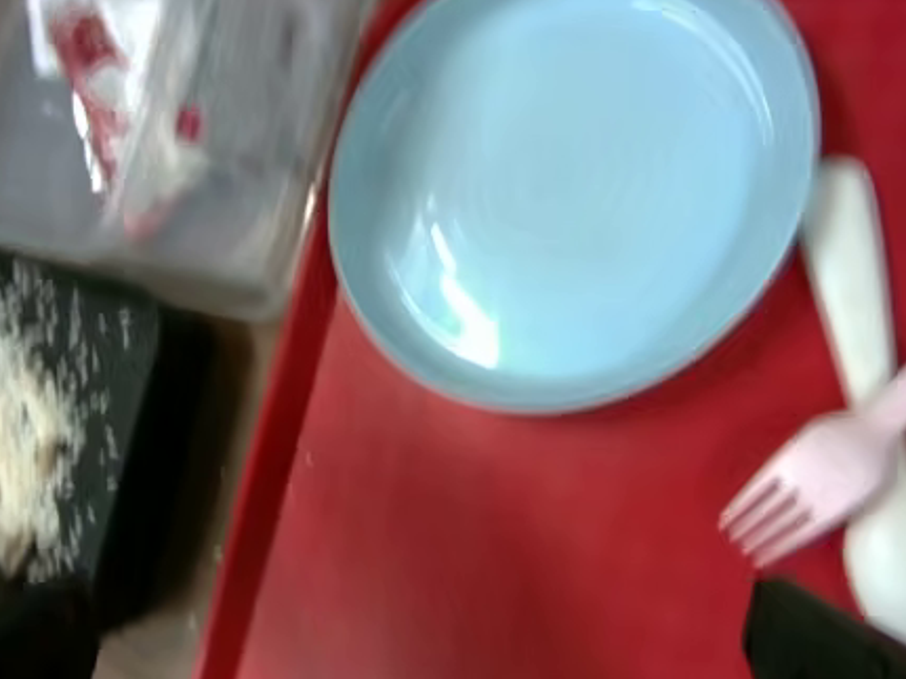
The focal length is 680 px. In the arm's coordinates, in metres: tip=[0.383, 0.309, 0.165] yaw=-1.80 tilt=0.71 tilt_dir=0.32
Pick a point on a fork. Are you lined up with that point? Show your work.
Fork: pixel (827, 471)
Where the gripper would land if lowered straight down: (616, 519)
Error right in the image ≈ 0.066 m
Error up in the image ≈ 0.017 m
Image right, in the arm's axes = (cos(yaw), sin(yaw)) = (cos(-1.80), sin(-1.80)) = (-0.227, -0.974)
Image up, in the arm's axes = (-sin(yaw), cos(yaw)) = (0.974, -0.227)
Move = error right × image right + error up × image up = 0.066 × (-0.227, -0.974) + 0.017 × (0.974, -0.227) = (0.002, -0.068) m
Goal = tip + move = (0.383, 0.309) + (0.002, -0.068) = (0.385, 0.241) m
Length of the move = √(0.002² + (-0.068)²) = 0.068 m
Lined up (within 0.02 m)? 0.068 ≥ 0.02, so no
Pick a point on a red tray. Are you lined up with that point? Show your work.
Red tray: pixel (490, 587)
Where the gripper would land if lowered straight down: (616, 519)
Error right in the image ≈ -0.049 m
Error up in the image ≈ -0.027 m
Image right, in the arm's axes = (cos(yaw), sin(yaw)) = (cos(-1.80), sin(-1.80)) = (-0.227, -0.974)
Image up, in the arm's axes = (-sin(yaw), cos(yaw)) = (0.974, -0.227)
Move = error right × image right + error up × image up = -0.049 × (-0.227, -0.974) + (-0.027) × (0.974, -0.227) = (-0.015, 0.054) m
Goal = tip + move = (0.383, 0.309) + (-0.015, 0.054) = (0.368, 0.363) m
Length of the move = √((-0.015)² + 0.054²) = 0.056 m
Lined up (within 0.02 m)? 0.056 ≥ 0.02, so no
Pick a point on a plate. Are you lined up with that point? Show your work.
Plate: pixel (579, 141)
Where the gripper would land if lowered straight down: (616, 519)
Error right in the image ≈ -0.007 m
Error up in the image ≈ 0.146 m
Image right, in the arm's axes = (cos(yaw), sin(yaw)) = (cos(-1.80), sin(-1.80)) = (-0.227, -0.974)
Image up, in the arm's axes = (-sin(yaw), cos(yaw)) = (0.974, -0.227)
Move = error right × image right + error up × image up = -0.007 × (-0.227, -0.974) + 0.146 × (0.974, -0.227) = (0.144, -0.026) m
Goal = tip + move = (0.383, 0.309) + (0.144, -0.026) = (0.527, 0.283) m
Length of the move = √(0.144² + (-0.026)²) = 0.146 m
Lined up (within 0.02 m)? 0.146 ≥ 0.02, so no
